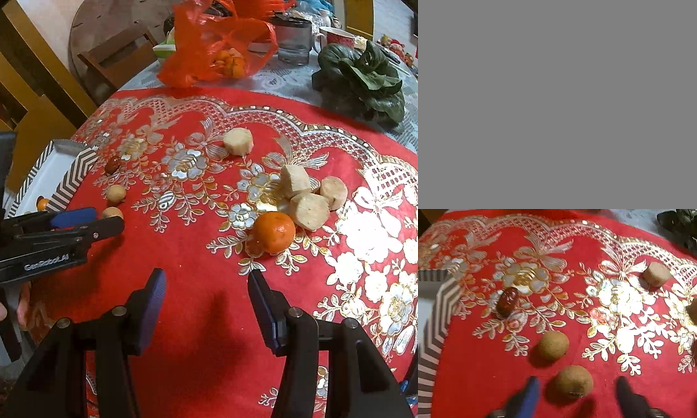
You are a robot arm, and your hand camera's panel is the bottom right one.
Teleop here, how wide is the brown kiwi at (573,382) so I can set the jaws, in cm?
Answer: 2.7 cm
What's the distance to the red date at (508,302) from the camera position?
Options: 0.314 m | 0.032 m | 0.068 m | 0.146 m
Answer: 0.146 m
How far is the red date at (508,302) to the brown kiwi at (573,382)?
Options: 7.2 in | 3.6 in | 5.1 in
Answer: 3.6 in
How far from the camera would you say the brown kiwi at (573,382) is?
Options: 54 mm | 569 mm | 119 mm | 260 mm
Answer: 119 mm
